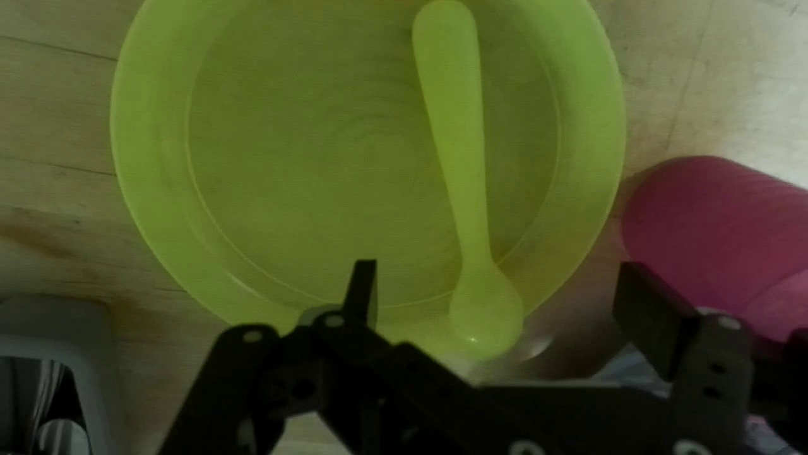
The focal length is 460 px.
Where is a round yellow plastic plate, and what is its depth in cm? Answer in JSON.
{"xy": [284, 158], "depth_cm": 18.6}
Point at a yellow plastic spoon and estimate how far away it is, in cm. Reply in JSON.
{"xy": [466, 184], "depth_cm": 19.0}
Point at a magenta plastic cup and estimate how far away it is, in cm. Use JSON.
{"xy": [726, 234], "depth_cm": 15.3}
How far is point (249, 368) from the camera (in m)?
0.097
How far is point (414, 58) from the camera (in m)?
0.169
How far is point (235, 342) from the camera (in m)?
0.105
